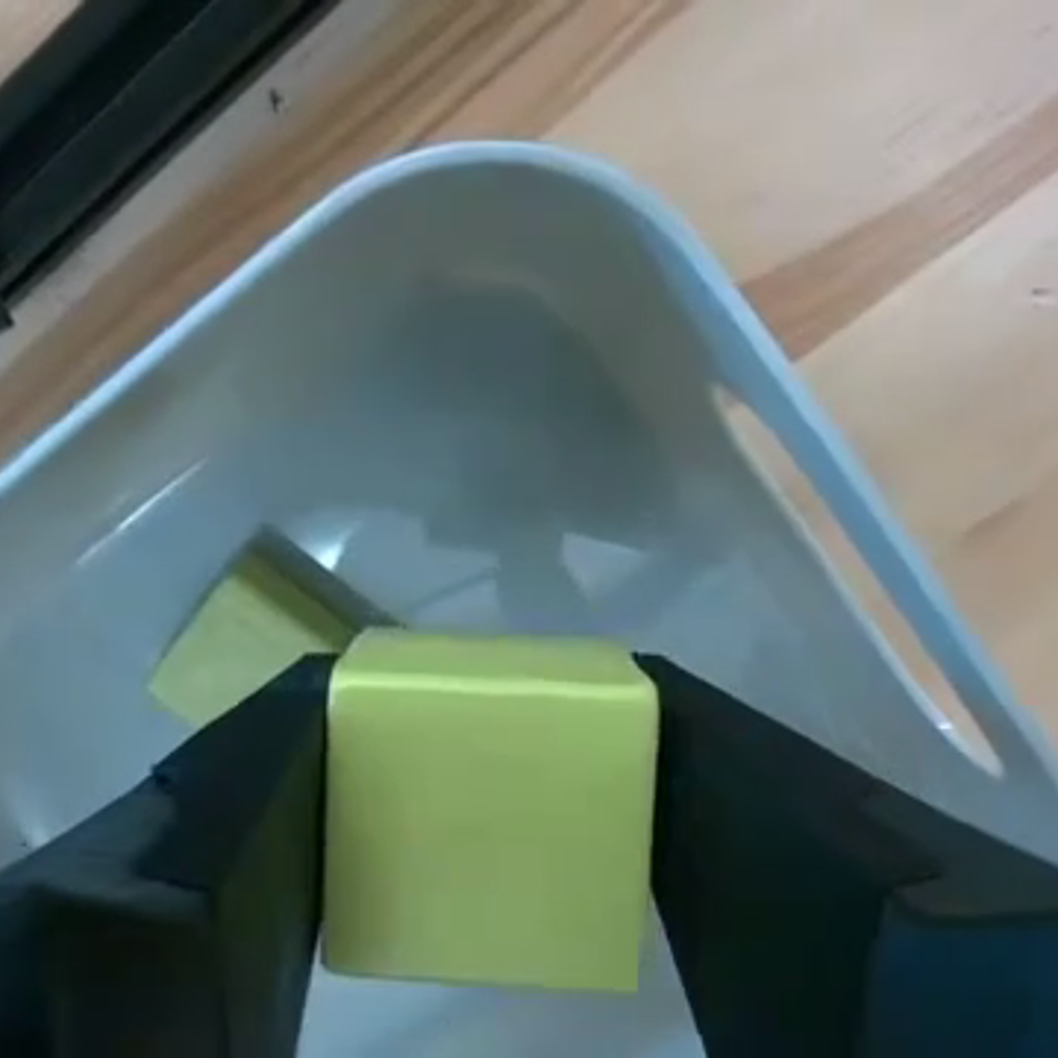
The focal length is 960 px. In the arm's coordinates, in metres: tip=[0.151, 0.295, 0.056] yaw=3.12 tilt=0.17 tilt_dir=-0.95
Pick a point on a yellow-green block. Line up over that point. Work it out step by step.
Yellow-green block: pixel (492, 739)
Spot straight below the gripper: (497, 704)
Error right in the image ≈ 0.000 m
Error up in the image ≈ 0.005 m (measured parallel to the ground, though from here the point appears below the landing spot)
Image right, in the arm's axes = (cos(yaw), sin(yaw)) = (cos(3.12), sin(3.12)) = (-1.000, 0.022)
Image up, in the arm's axes = (-sin(yaw), cos(yaw)) = (-0.022, -1.000)
Move = error right · image right + error up · image up = 0.000 · (-1.000, 0.022) + 0.005 · (-0.022, -1.000) = (0.000, -0.005) m
Goal = tip + move = (0.151, 0.295) + (0.000, -0.005) = (0.151, 0.290) m
Distance to move = √(0.000² + (-0.005)²) = 0.005 m
Lined up to begin with (within 0.02 m)? 0.005 < 0.02, so yes
